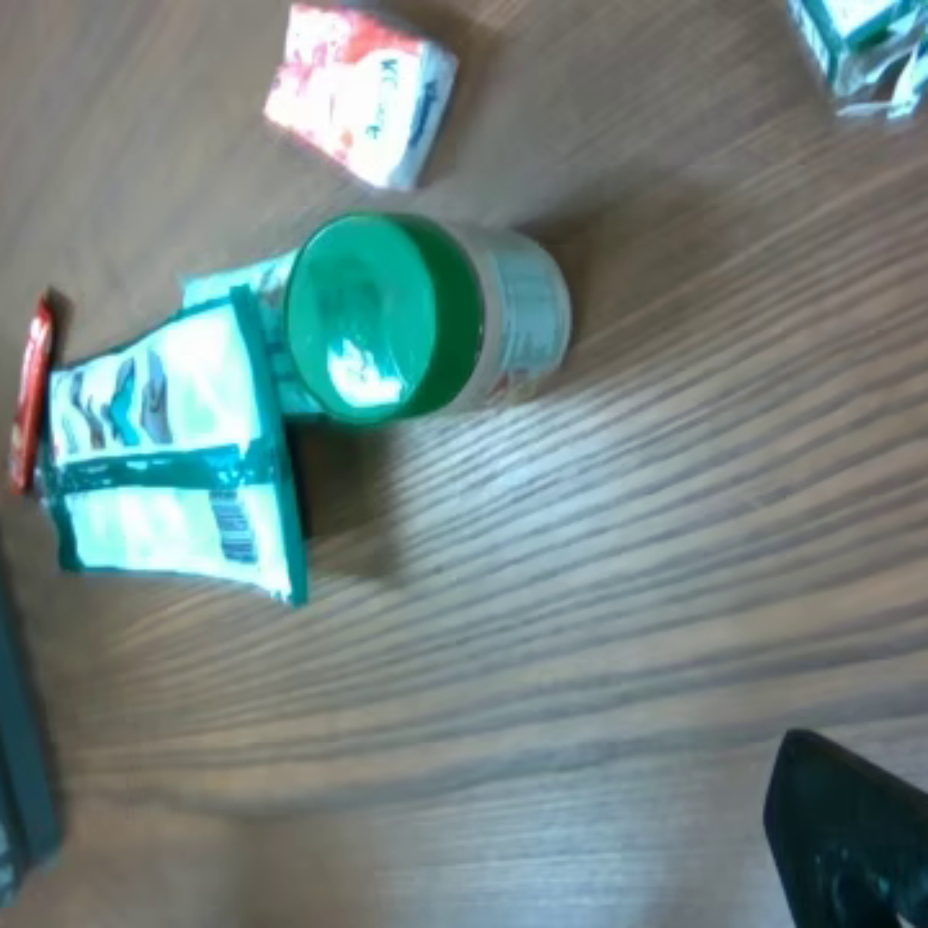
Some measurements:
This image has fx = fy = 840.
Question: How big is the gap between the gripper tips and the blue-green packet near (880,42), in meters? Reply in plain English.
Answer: The distance separating the blue-green packet near (880,42) from the fingertips is 0.219 metres.

